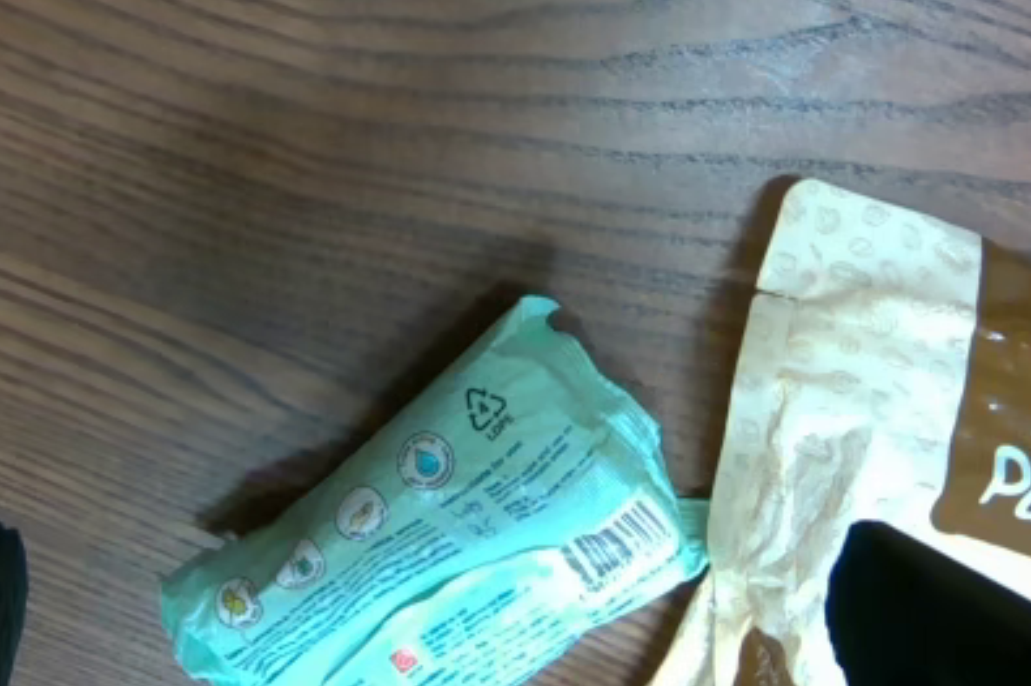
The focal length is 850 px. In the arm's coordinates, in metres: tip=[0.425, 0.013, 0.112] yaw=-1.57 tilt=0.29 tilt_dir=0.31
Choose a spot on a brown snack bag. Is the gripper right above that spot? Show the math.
Brown snack bag: at (990, 405)
Where the gripper would land: (454, 310)
Offset right in the image ≈ 0.112 m
Offset up in the image ≈ -0.008 m
Image right, in the arm's axes = (cos(yaw), sin(yaw)) = (cos(-1.57), sin(-1.57)) = (0.001, -1.000)
Image up, in the arm's axes = (-sin(yaw), cos(yaw)) = (1.000, 0.001)
Move = offset right · image right + offset up · image up = 0.112 · (0.001, -1.000) + (-0.008) · (1.000, 0.001) = (-0.008, -0.112) m
New position = tip + move = (0.425, 0.013) + (-0.008, -0.112) = (0.417, -0.099) m
Distance to move = √((-0.008)² + (-0.112)²) = 0.112 m
Lined up (within 0.02 m)? 0.112 ≥ 0.02, so no
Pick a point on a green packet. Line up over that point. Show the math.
Green packet: at (497, 528)
Where the gripper would land: (454, 310)
Offset right in the image ≈ 0.012 m
Offset up in the image ≈ -0.045 m
Image right, in the arm's axes = (cos(yaw), sin(yaw)) = (cos(-1.57), sin(-1.57)) = (0.001, -1.000)
Image up, in the arm's axes = (-sin(yaw), cos(yaw)) = (1.000, 0.001)
Move = offset right · image right + offset up · image up = 0.012 · (0.001, -1.000) + (-0.045) · (1.000, 0.001) = (-0.045, -0.012) m
New position = tip + move = (0.425, 0.013) + (-0.045, -0.012) = (0.380, 0.001) m
Distance to move = √((-0.045)² + (-0.012)²) = 0.047 m
Lined up before the move (within 0.02 m)? 0.047 ≥ 0.02, so no
